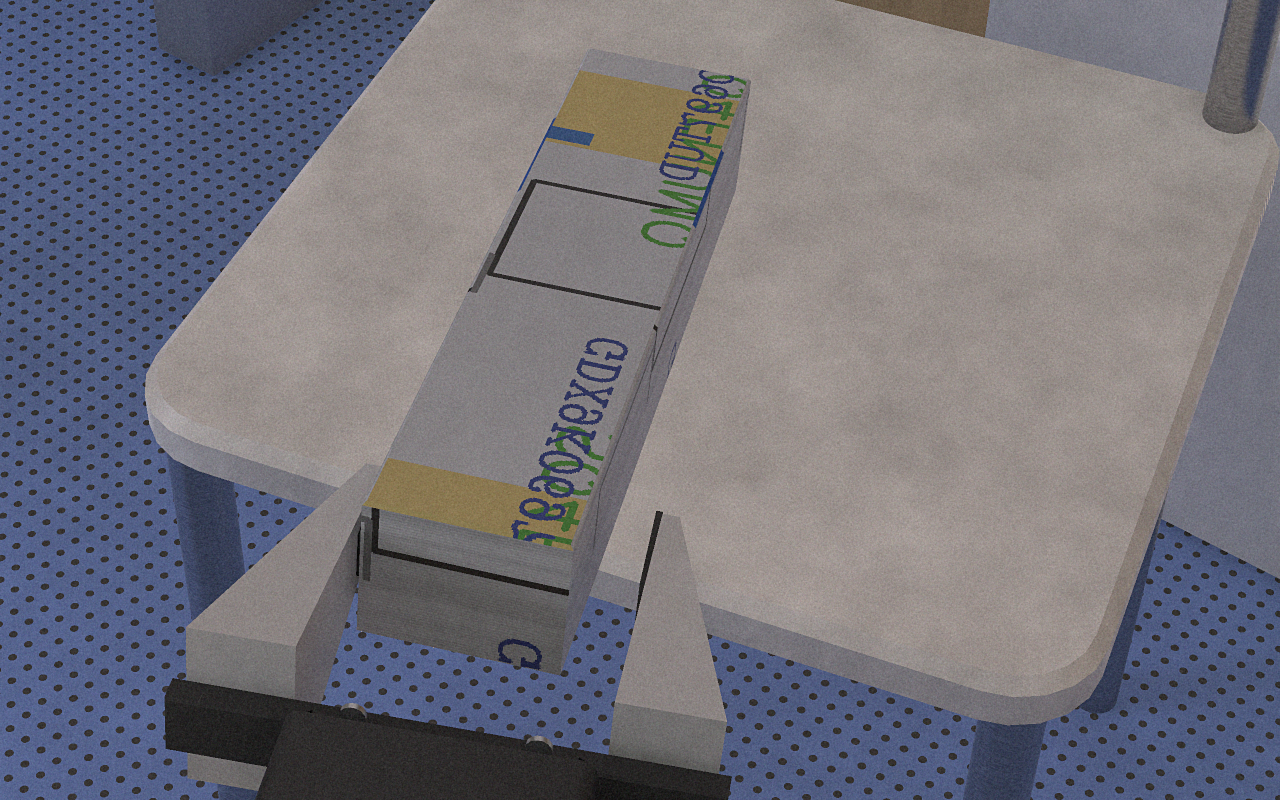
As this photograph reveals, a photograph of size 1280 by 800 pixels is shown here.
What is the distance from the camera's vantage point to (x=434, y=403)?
0.523m

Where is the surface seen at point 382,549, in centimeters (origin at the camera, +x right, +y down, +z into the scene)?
(-5.1, 2.9, 50.2)

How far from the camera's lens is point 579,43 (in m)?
1.315

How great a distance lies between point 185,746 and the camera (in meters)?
0.469

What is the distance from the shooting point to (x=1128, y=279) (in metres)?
1.194

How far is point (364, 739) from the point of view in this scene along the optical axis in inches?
17.72

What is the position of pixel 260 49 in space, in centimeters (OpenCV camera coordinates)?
(-30.6, -28.3, 206.3)

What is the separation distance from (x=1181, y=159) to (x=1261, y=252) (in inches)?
11.48

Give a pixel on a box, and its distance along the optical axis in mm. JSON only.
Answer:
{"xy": [553, 369], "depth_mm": 537}

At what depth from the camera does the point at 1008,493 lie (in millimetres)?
1094

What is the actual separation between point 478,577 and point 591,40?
84.5 cm

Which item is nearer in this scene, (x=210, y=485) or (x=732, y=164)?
(x=732, y=164)

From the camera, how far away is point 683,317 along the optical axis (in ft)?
1.973

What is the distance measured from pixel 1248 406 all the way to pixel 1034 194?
16.85 inches

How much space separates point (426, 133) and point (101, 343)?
24.66 inches

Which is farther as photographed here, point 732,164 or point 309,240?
point 309,240

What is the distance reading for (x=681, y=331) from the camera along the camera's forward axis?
604mm

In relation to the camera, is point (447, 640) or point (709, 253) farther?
point (709, 253)
